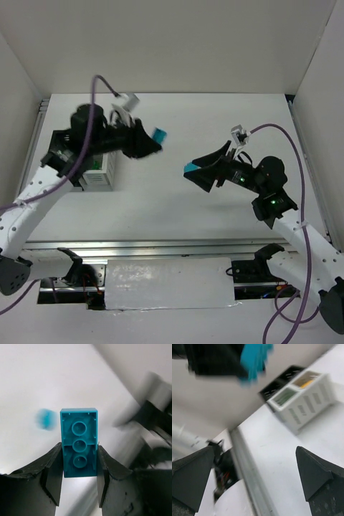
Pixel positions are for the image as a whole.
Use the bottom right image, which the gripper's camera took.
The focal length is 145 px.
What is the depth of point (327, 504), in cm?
7.9
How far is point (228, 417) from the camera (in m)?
0.824
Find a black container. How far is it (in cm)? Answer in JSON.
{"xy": [286, 375], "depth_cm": 60.7}
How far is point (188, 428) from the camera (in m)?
0.780
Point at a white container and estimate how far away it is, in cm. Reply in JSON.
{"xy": [306, 399], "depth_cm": 46.0}
